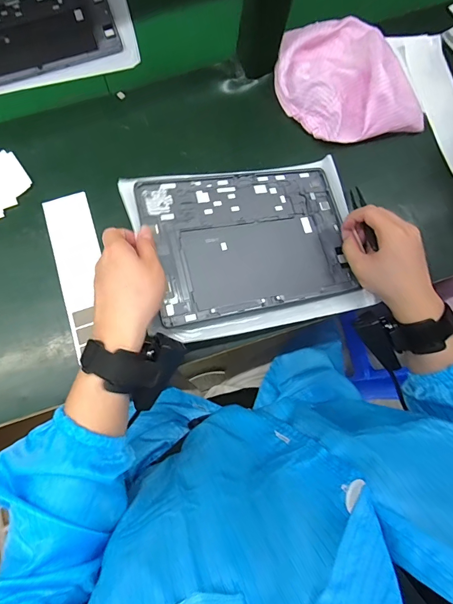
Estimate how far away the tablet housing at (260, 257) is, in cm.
42.8
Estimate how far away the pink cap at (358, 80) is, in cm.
51.0
